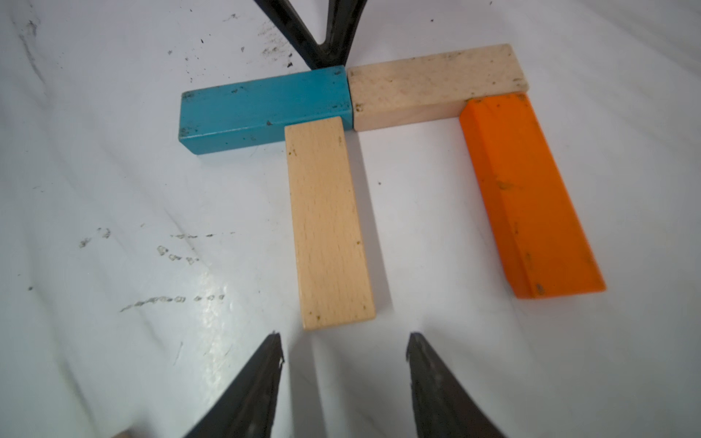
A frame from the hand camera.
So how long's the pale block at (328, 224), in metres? 0.087
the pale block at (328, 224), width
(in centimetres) 2.9
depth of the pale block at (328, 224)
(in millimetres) 105
